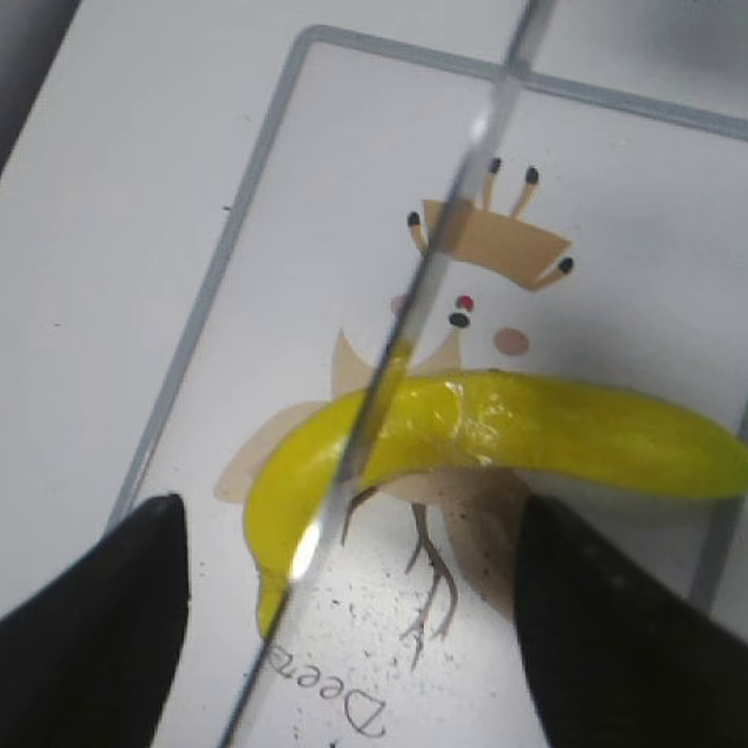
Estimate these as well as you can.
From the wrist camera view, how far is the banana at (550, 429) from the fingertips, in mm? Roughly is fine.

154 mm in a straight line.

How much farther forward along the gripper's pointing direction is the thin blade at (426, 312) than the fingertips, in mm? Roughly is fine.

Approximately 193 mm.

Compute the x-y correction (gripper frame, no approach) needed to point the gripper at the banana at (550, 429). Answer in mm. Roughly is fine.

The sideways and vertical offset from the gripper's axis to the banana at (550, 429) is 69 mm to the right and 42 mm down.

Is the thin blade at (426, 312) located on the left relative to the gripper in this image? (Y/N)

N

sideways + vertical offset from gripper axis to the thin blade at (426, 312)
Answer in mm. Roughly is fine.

It's 33 mm to the right and 21 mm down.

